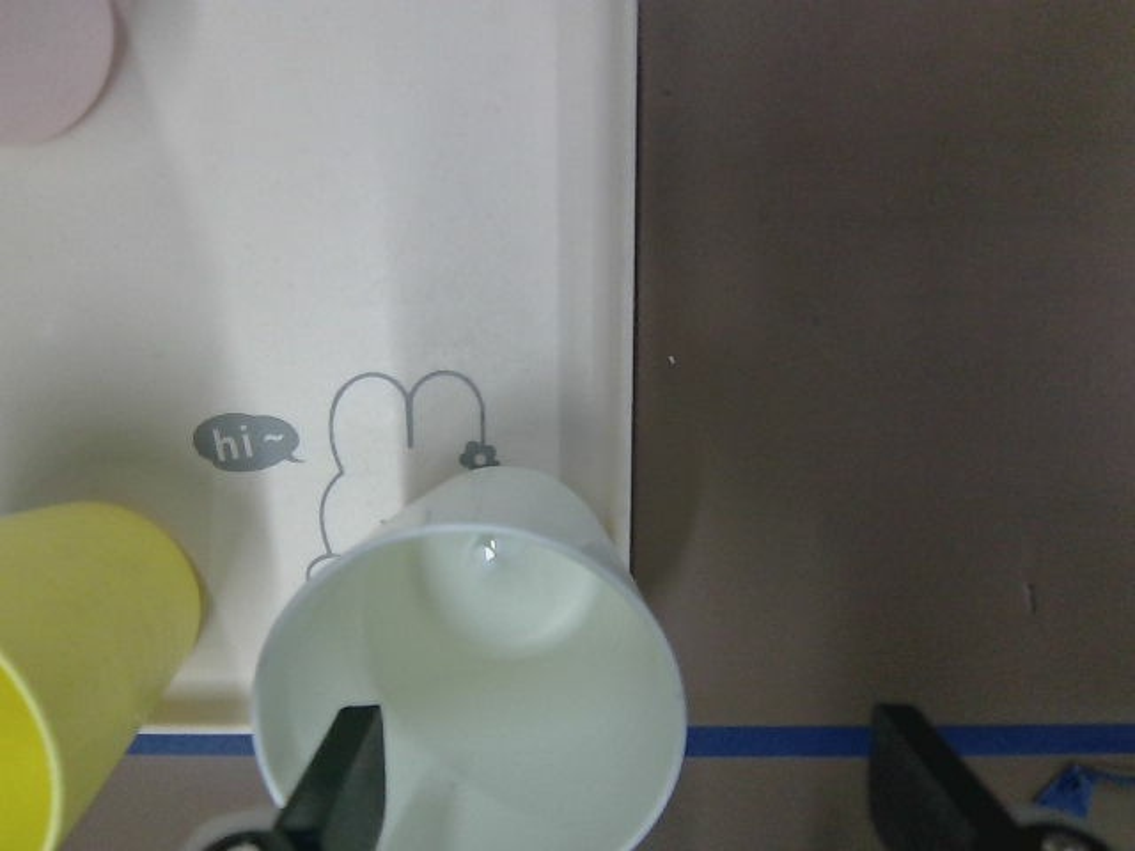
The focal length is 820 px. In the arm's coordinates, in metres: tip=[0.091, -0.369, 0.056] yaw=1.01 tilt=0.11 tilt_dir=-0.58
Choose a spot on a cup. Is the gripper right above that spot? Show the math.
Cup: at (100, 598)
Spot straight below the gripper: (622, 618)
Error right in the picture: about -0.117 m
Error up in the picture: about 0.016 m
Picture right, in the arm's axes = (cos(yaw), sin(yaw)) = (cos(1.01), sin(1.01)) = (0.532, 0.847)
Picture up, in the arm's axes = (-sin(yaw), cos(yaw)) = (-0.847, 0.532)
Move = error right * picture right + error up * picture up = -0.117 * (0.532, 0.847) + 0.016 * (-0.847, 0.532) = (-0.076, -0.091) m
Goal = tip + move = (0.091, -0.369) + (-0.076, -0.091) = (0.015, -0.460) m
Length of the move = sqrt((-0.076)^2 + (-0.091)^2) = 0.119 m
Lined up (within 0.02 m)? 0.119 >= 0.02, so no
